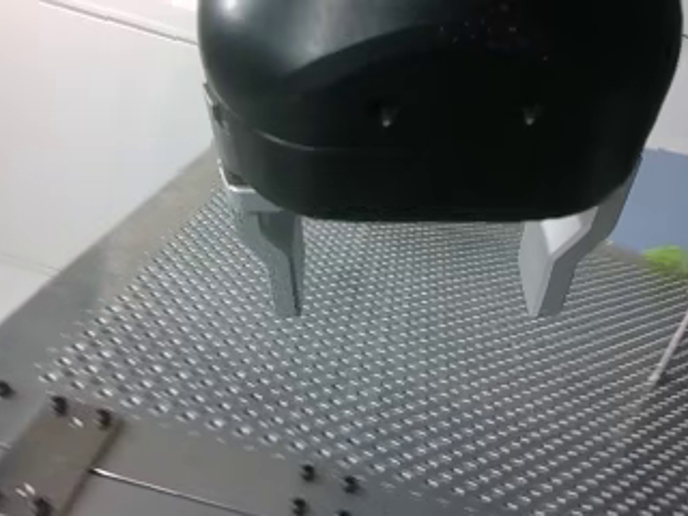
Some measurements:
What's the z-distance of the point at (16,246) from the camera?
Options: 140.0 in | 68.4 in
68.4 in
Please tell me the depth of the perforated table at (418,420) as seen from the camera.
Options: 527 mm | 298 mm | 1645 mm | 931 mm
527 mm
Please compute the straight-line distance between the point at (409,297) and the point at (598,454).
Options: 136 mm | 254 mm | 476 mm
254 mm
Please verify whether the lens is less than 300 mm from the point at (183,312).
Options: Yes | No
No
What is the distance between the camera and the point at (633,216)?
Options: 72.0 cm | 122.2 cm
122.2 cm
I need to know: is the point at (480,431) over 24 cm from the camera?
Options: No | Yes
Yes
